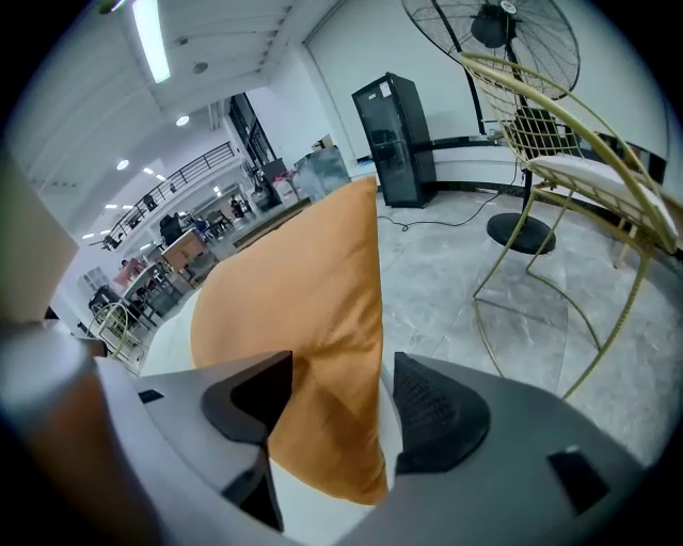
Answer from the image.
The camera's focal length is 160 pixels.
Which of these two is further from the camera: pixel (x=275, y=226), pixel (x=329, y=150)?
pixel (x=275, y=226)
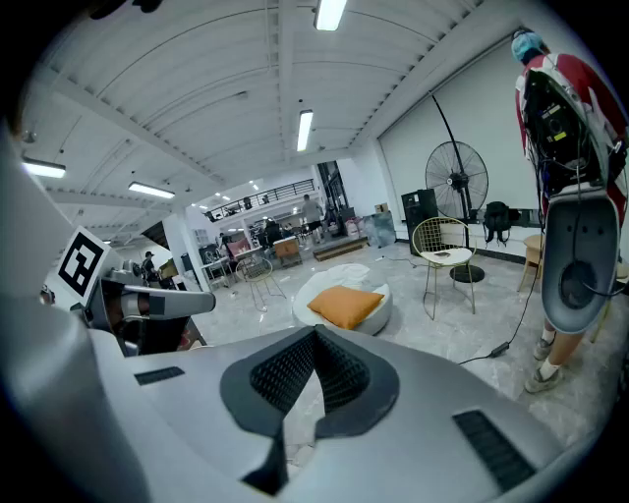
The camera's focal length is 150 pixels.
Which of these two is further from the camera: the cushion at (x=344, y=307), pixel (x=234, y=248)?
pixel (x=234, y=248)
